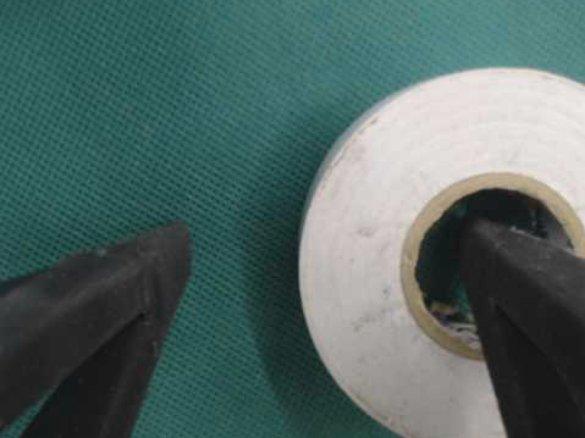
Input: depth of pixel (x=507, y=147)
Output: 0.142 m.
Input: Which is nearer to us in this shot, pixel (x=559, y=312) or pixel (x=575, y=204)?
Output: Pixel (x=559, y=312).
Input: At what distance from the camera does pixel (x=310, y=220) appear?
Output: 0.144 m.
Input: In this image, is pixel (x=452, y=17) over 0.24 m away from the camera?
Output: No.
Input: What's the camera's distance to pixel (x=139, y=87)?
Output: 0.166 m.
